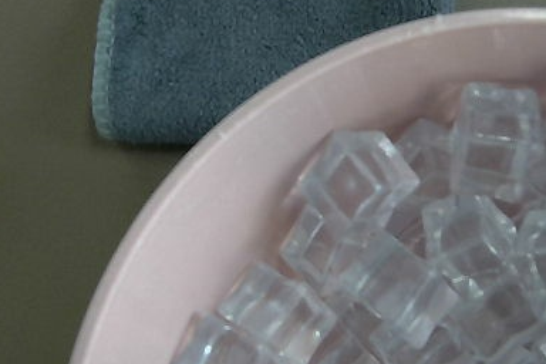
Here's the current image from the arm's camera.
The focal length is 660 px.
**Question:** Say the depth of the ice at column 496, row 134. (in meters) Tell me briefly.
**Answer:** It's roughly 0.175 m from the lens.

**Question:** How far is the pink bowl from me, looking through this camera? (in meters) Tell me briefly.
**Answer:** I'd estimate 0.177 m.

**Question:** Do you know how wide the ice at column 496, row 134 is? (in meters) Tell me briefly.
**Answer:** Best guess: 0.024 m.

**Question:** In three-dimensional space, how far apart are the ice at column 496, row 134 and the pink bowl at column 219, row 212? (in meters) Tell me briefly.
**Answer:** Close to 0.077 m.

